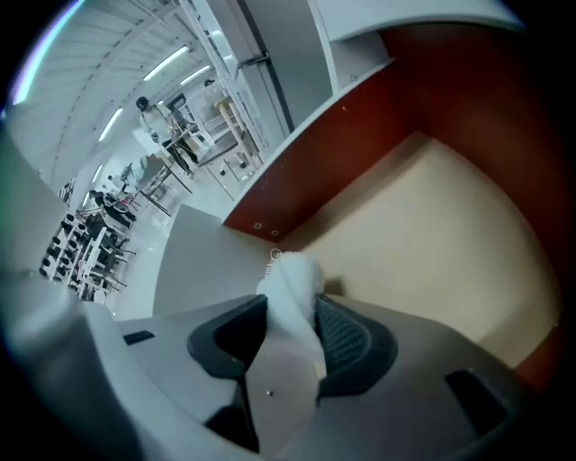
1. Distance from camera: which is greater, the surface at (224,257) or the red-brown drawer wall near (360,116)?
surface at (224,257)
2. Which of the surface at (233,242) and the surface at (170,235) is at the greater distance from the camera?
surface at (233,242)
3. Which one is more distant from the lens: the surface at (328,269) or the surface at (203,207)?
surface at (203,207)
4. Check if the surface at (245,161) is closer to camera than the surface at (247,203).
no
